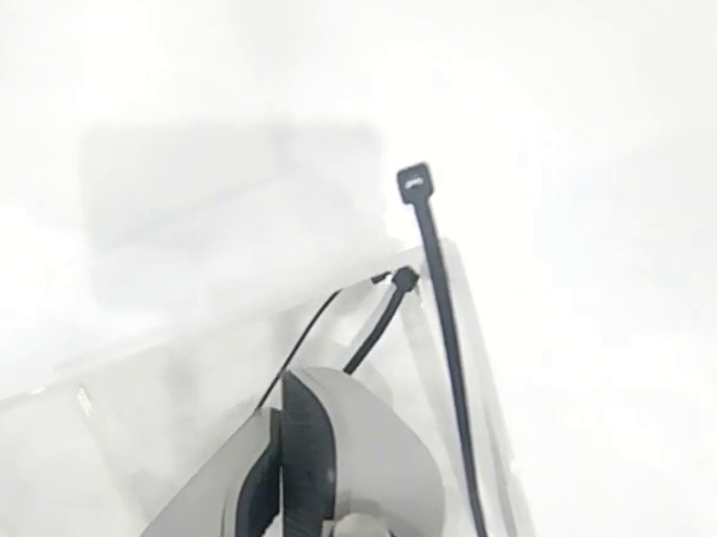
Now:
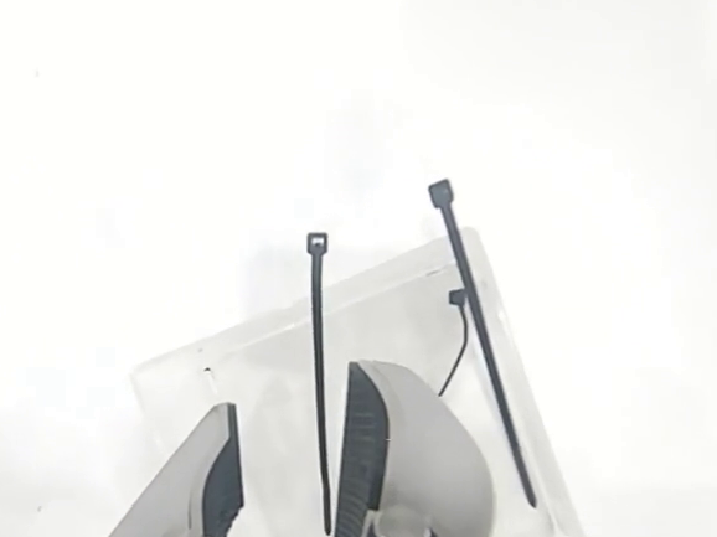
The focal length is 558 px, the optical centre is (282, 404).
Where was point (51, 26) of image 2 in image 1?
out of view
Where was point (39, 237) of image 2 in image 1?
out of view
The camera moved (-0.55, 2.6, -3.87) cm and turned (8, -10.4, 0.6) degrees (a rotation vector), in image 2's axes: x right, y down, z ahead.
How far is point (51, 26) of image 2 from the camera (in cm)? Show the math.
Match in image 1: out of view, so can't triangulate
Depth by eye: about 18.2 cm
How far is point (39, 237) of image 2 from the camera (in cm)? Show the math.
Match in image 1: out of view, so can't triangulate
Depth by eye: about 19.4 cm
